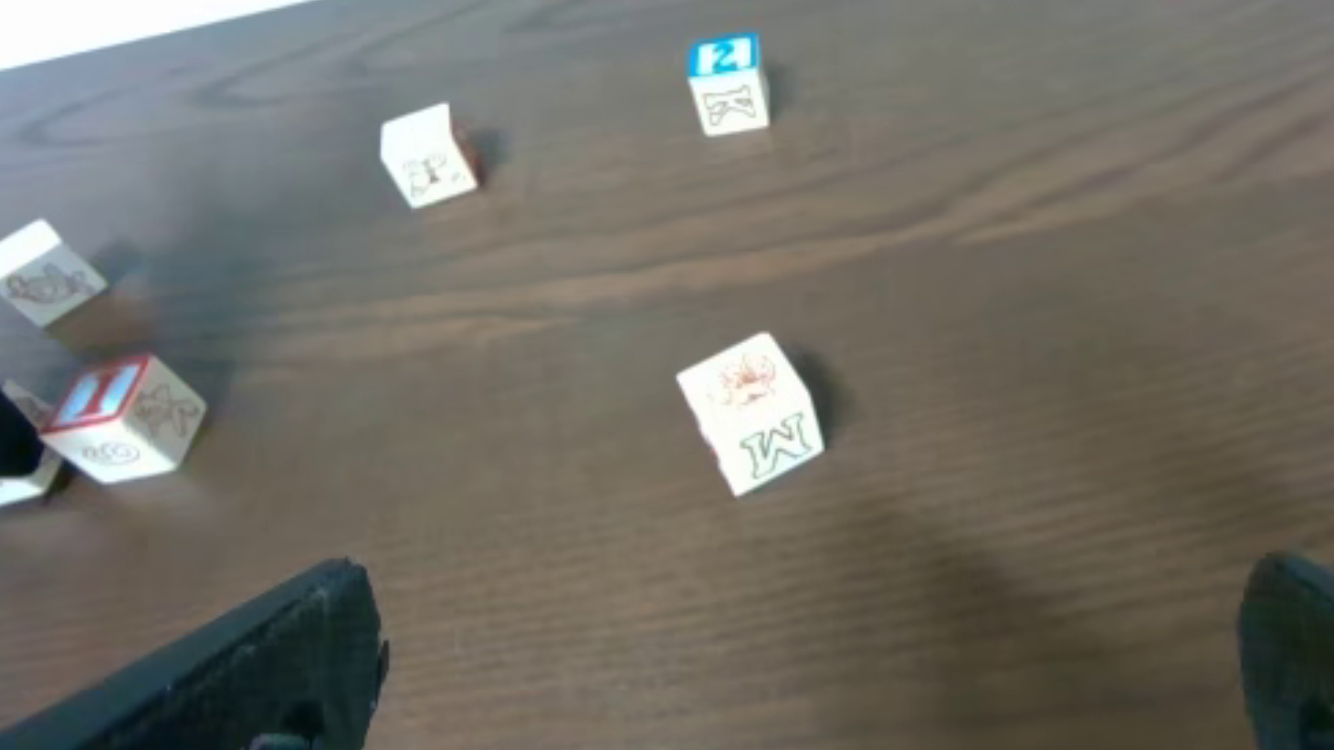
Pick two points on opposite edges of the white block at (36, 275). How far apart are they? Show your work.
Actual size ≈ 3.0 cm
Edge pixels: (11, 302), (64, 246)
Size in the image = √((64 - 11)² + (302 - 246)²) = 77 px
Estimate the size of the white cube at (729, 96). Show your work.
Actual size ≈ 3.9 cm
Edge pixels: (720, 39), (735, 131)
Size in the image = √((735 - 720)² + (131 - 39)²) = 93 px
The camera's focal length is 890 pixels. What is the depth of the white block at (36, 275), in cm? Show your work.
Distance from the camera = focal length × actual size / size in the image = 890 × 3.0 / 77 = 34.7 cm
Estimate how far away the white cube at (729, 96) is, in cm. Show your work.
Distance from the camera = focal length × actual size / size in the image = 890 × 3.9 / 93 = 37.3 cm
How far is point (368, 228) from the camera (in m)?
0.39
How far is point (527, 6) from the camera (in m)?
0.51
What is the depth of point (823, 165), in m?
0.36
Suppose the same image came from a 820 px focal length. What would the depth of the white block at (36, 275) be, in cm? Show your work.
Distance from the camera = focal length × actual size / size in the image = 820 × 3.0 / 77 = 31.9 cm
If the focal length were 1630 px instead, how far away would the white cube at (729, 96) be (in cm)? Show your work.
Distance from the camera = focal length × actual size / size in the image = 1630 × 3.9 / 93 = 68.4 cm
